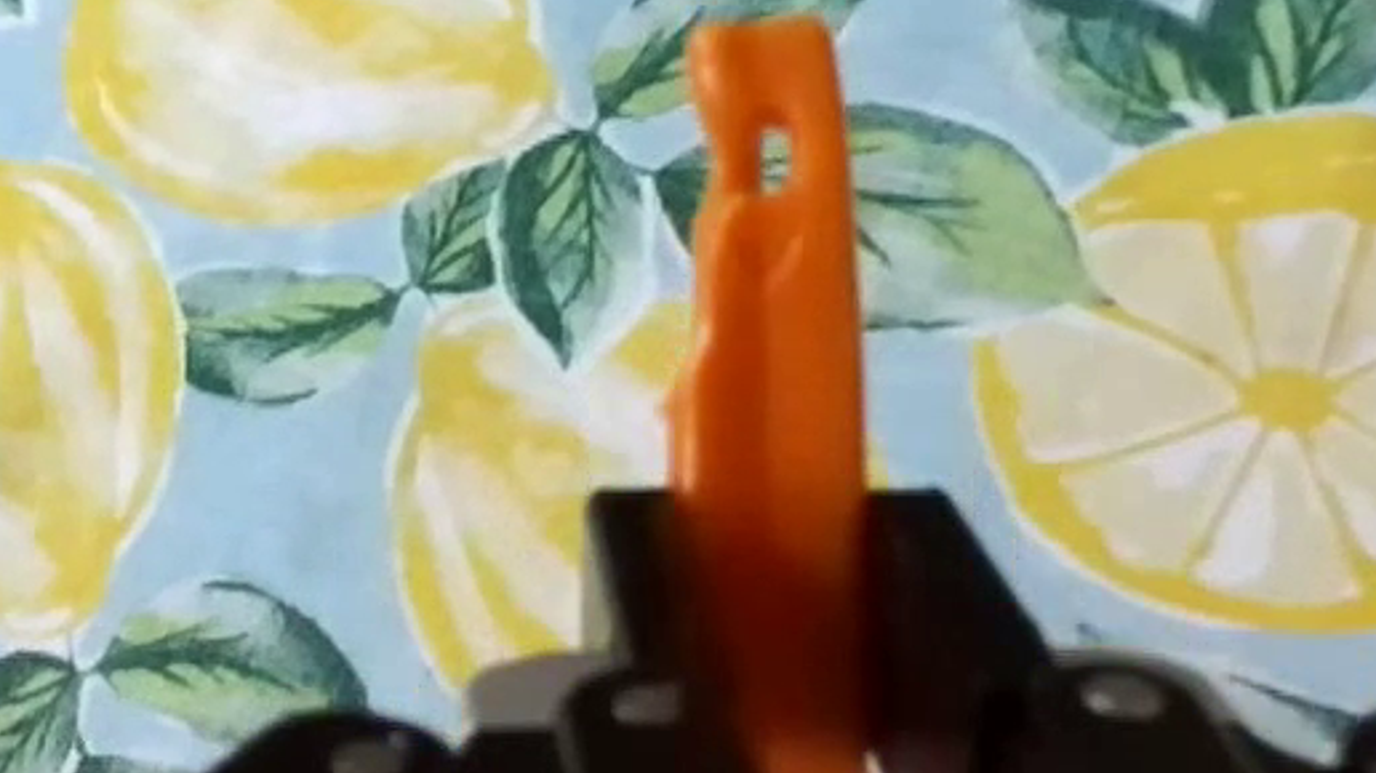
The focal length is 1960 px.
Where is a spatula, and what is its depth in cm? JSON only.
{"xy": [780, 342], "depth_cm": 16.5}
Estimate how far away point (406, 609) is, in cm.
27.6
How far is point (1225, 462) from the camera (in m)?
0.256
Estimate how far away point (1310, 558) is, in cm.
24.8
